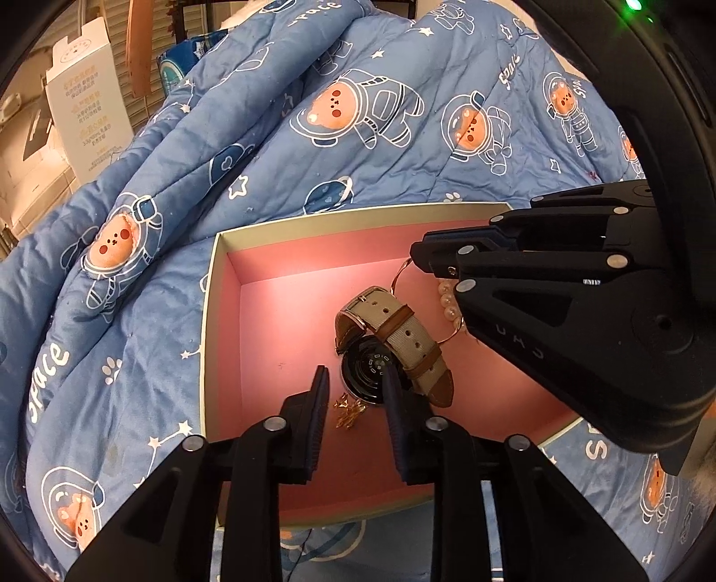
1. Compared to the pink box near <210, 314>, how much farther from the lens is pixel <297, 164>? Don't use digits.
eighty-four millimetres
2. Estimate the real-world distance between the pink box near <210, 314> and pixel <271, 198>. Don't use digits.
one hundred thirty millimetres
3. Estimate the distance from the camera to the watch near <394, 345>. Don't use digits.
ninety-nine millimetres
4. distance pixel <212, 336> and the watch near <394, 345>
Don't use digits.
eighty-one millimetres
